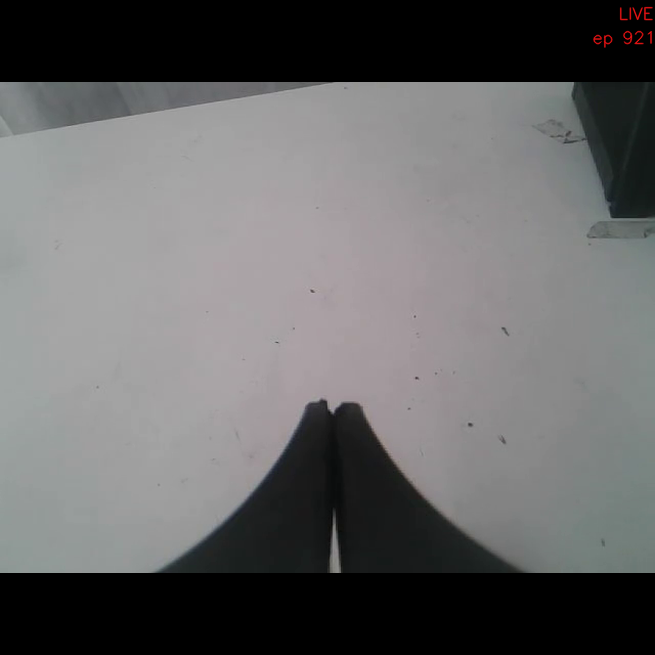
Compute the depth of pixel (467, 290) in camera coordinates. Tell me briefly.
It's 368 mm away.
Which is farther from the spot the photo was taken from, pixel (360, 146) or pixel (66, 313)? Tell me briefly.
That would be pixel (360, 146).
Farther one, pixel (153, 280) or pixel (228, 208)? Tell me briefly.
Probably pixel (228, 208).
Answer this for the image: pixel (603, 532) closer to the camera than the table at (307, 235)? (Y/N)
Y.
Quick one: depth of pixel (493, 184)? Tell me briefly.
Roughly 463 mm from the viewpoint.
